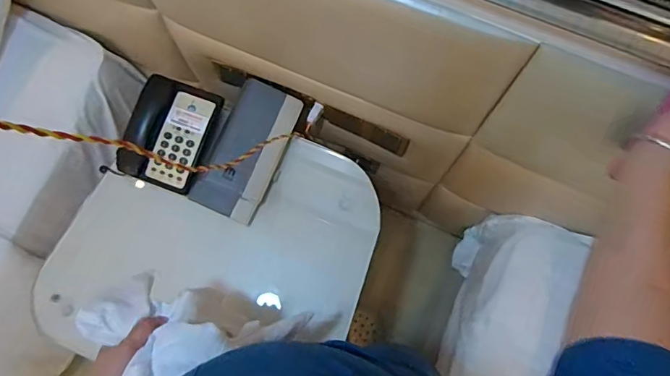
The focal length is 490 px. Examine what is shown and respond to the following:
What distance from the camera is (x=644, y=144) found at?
0.475 metres

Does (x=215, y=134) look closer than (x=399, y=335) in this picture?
Yes

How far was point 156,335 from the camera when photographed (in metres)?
0.531

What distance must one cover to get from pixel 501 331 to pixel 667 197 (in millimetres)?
542

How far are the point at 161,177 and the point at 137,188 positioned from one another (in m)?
0.058

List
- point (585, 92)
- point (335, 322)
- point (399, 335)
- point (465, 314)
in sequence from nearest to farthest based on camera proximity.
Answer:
1. point (585, 92)
2. point (335, 322)
3. point (465, 314)
4. point (399, 335)

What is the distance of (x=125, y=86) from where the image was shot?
46.65 inches

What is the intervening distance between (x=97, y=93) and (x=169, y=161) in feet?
1.037

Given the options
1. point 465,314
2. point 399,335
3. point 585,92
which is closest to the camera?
point 585,92

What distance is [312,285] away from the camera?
3.119ft

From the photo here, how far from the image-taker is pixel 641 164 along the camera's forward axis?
0.474 m

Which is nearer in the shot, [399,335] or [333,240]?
[333,240]

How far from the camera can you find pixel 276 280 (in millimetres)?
958

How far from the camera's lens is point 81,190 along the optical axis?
3.722 feet

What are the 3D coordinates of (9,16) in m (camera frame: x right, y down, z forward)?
(-0.731, -0.385, 1.100)

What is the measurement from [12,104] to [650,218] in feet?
3.946

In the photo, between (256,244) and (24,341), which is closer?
(256,244)

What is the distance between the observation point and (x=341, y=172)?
3.283 feet

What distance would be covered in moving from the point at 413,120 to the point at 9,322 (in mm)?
1012

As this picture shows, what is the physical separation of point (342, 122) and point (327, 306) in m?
0.373

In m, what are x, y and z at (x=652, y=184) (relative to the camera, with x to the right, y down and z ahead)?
(0.300, -0.004, 0.463)

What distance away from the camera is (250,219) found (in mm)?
972

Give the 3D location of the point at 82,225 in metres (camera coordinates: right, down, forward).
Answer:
(-0.501, 0.074, 0.975)
